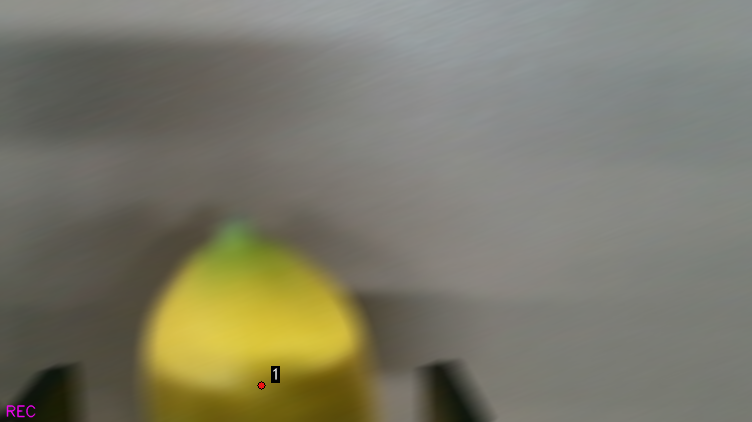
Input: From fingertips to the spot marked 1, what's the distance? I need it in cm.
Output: about 3.4 cm
